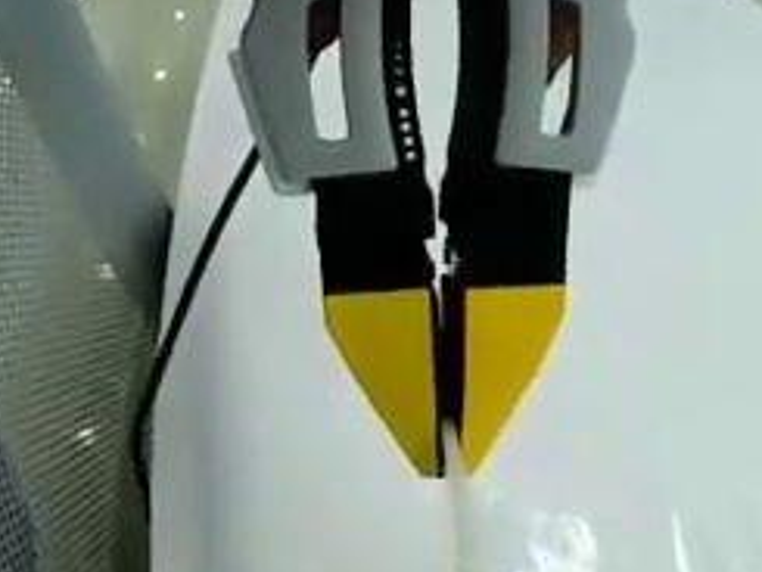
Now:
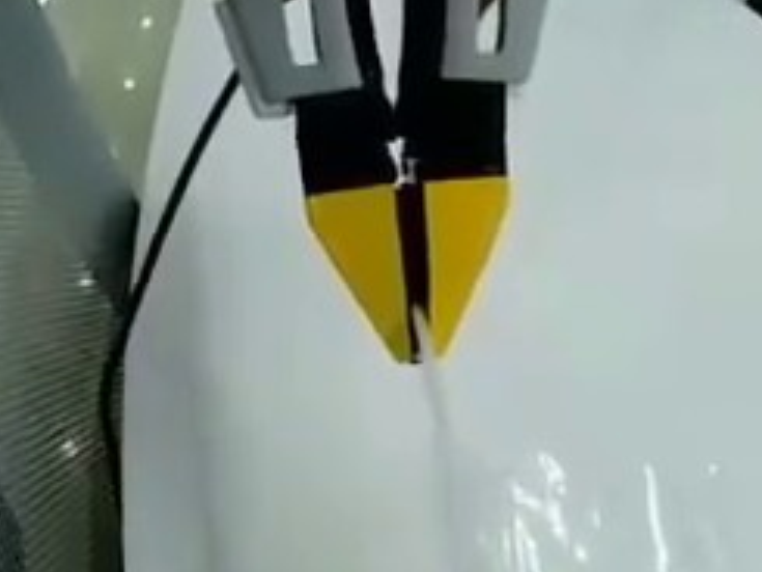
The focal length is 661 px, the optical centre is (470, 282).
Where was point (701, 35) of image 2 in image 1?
[740, 55]
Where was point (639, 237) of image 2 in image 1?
[673, 257]
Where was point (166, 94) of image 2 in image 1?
[202, 93]
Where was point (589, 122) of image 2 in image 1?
[626, 136]
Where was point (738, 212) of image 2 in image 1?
out of view
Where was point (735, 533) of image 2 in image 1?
[759, 564]
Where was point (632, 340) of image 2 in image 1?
[664, 363]
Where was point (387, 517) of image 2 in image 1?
[410, 538]
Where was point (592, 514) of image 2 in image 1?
[617, 541]
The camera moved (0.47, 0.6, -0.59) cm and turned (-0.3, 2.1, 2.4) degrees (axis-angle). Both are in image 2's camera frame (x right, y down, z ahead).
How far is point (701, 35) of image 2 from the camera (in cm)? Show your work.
Same point in image 1: (740, 55)
Lens distortion: too large to triangulate
Depth by eye ≈ 97.1 cm
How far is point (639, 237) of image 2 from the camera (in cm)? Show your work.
Same point in image 1: (673, 257)
Lens distortion: small
Without the rotation = (673, 257) rotated by (0.3, -2.1, -2.4) degrees = (646, 246)
Disparity in y = 246 − 237 = 9 px, too small to triangulate
Depth by eye ≈ 42.7 cm
